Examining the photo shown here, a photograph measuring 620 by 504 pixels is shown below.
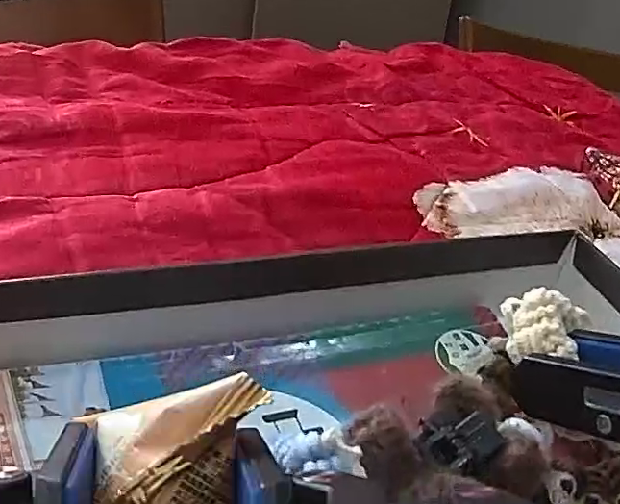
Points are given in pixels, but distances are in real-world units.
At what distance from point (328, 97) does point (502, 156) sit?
127mm

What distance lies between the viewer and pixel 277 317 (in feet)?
0.813

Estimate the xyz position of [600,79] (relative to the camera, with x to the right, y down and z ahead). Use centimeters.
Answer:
(36.0, -20.6, 80.6)

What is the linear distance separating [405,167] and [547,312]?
0.668ft

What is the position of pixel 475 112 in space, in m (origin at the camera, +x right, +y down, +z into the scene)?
(0.123, -0.100, 0.507)

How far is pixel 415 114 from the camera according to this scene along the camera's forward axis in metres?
0.471

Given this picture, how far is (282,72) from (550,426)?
35.3 centimetres

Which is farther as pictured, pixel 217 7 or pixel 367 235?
pixel 217 7

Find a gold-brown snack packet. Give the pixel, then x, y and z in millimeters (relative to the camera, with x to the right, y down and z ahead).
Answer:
(170, 475), at (-26, 43, 132)

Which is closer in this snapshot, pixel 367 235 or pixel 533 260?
pixel 533 260

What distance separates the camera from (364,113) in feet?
1.537

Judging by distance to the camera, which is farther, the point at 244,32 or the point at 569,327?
the point at 244,32

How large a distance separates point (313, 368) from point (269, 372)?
1.6 centimetres

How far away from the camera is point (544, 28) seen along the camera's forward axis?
4.433 ft

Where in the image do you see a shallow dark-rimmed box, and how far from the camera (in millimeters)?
[170, 273], 227 millimeters

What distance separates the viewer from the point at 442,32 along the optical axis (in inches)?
60.96

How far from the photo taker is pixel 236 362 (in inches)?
9.31

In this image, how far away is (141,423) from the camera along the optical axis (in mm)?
139

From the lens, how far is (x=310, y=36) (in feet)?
4.691

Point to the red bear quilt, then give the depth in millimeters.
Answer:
(26, 160), 345 millimeters
